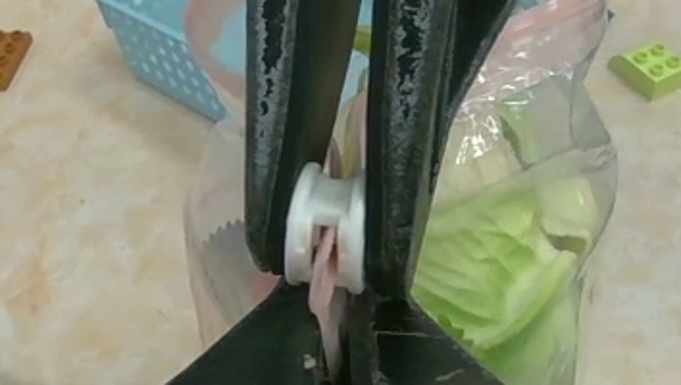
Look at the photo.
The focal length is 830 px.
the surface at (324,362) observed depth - 0.09 meters
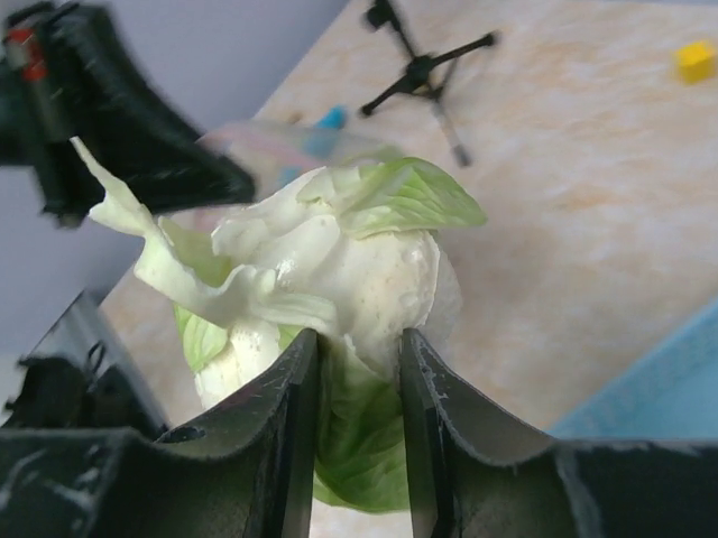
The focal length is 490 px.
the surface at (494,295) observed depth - 0.45 meters
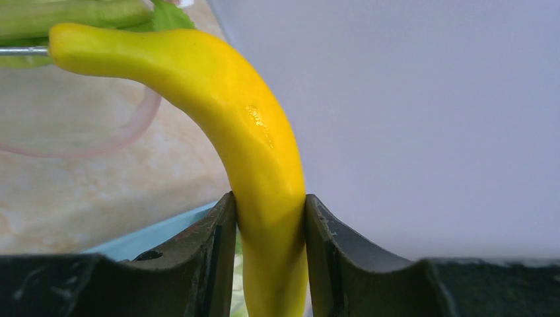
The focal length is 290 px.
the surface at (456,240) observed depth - 0.59 meters
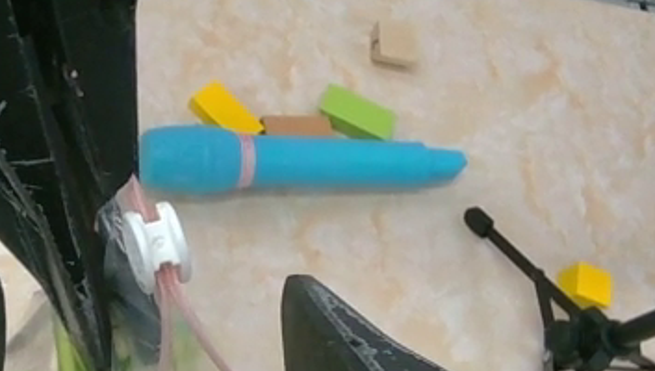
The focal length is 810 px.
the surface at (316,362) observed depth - 0.12 meters
